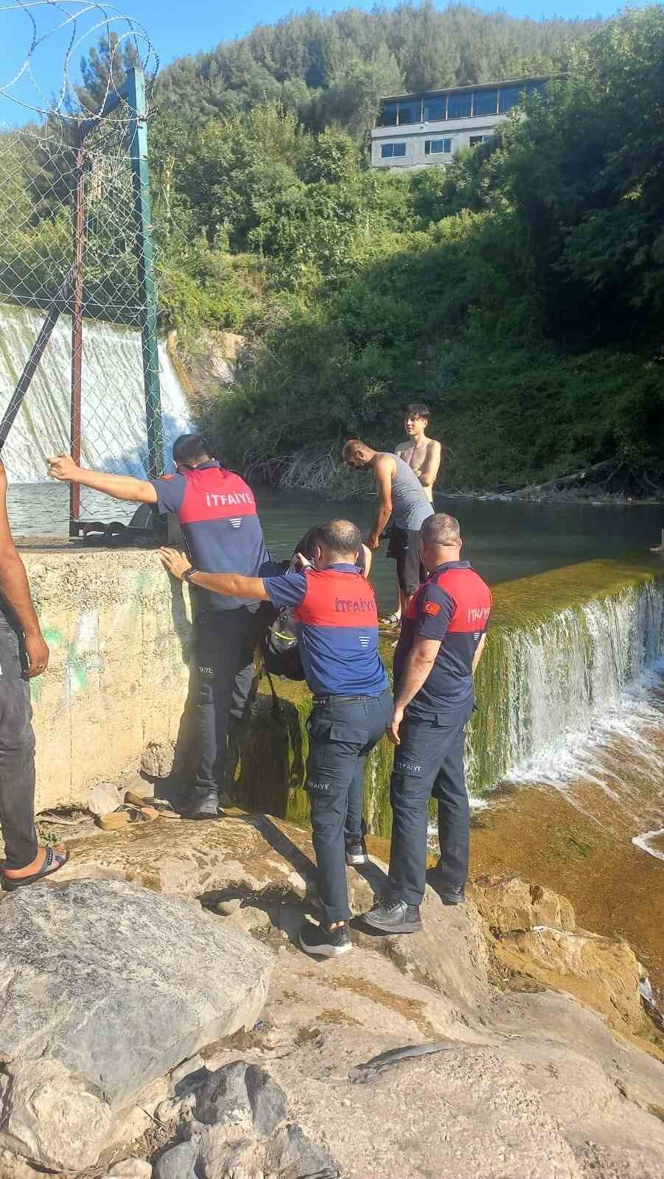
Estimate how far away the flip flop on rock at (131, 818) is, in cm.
439.1
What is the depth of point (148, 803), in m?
4.559
